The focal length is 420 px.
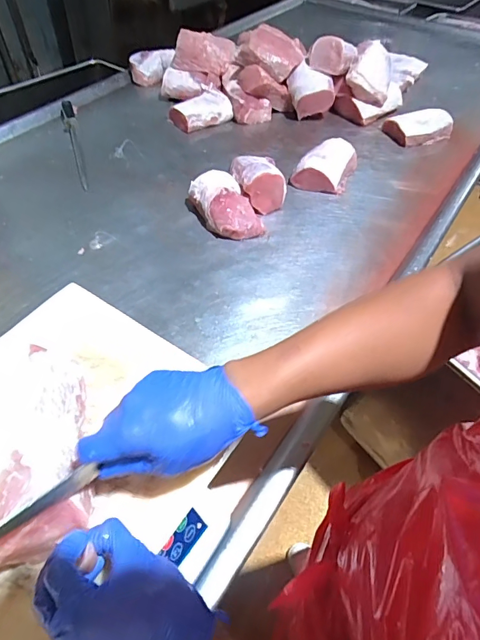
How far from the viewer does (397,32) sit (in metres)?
1.874

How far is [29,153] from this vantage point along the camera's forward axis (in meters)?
1.113

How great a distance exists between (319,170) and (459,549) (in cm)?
90.8

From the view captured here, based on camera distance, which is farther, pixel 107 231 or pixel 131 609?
pixel 107 231

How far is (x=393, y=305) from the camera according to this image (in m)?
0.363

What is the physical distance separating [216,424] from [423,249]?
687 mm

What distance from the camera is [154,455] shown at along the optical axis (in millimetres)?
330

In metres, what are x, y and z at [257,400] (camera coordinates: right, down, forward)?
(0.014, 0.064, 0.336)

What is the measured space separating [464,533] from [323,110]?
4.118 feet

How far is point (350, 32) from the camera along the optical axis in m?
2.230

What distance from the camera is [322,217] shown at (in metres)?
0.943

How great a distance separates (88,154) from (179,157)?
245mm

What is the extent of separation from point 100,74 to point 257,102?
114.6 cm

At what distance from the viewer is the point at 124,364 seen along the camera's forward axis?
48.2 cm

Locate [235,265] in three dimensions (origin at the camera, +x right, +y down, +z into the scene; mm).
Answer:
(-10, -110, 845)

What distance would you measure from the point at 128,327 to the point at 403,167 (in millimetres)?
898

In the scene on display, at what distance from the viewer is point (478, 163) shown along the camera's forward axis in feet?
3.537

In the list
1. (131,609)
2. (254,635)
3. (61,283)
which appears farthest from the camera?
(254,635)

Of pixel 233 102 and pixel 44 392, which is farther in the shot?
pixel 233 102

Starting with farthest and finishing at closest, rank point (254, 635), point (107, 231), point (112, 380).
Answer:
point (254, 635) → point (107, 231) → point (112, 380)

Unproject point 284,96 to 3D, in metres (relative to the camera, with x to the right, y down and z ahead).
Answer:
(0.131, -0.662, 1.216)

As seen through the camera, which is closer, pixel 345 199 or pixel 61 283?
pixel 61 283

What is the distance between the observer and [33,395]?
400 millimetres
